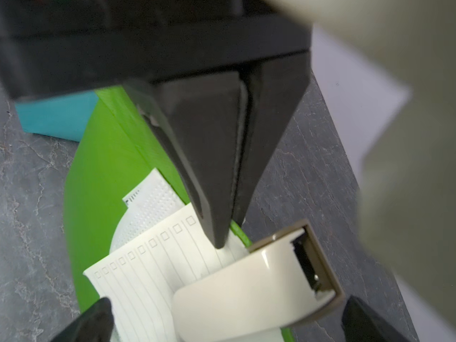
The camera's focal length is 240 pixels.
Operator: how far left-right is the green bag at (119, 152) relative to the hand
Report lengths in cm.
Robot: Looks like 6.0 centimeters left.
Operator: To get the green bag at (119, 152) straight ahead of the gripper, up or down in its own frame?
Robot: The gripper should go up.
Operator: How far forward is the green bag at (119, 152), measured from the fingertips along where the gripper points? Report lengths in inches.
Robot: About 2.3 inches along the axis.
